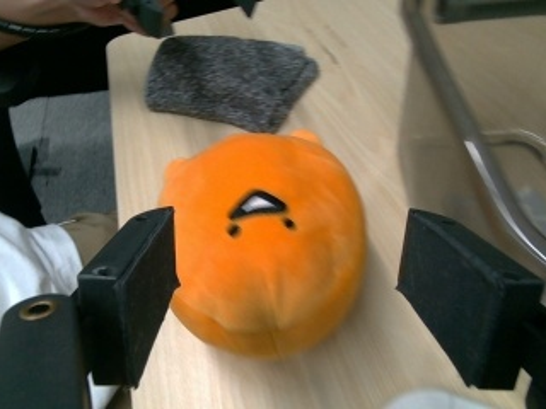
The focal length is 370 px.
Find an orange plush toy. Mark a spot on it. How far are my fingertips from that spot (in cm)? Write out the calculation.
Where the fingertips would meet: pixel (281, 226), depth ≈ 11.2 cm
Orange plush toy: pixel (267, 237), depth ≈ 16.9 cm
Ahead = object depth − fingertip depth = 16.9 − 11.2 = 5.7 cm
Right of the fingertips ≈ -0.2 cm
Down from the fingertips ≈ 0.9 cm
Total distance = √(ahead² + right² + down²) = √(5.7² + (-0.2)² + 0.9²) = 5.8 cm
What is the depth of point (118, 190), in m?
0.342
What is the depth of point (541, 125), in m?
0.334
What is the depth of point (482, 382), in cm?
7.2
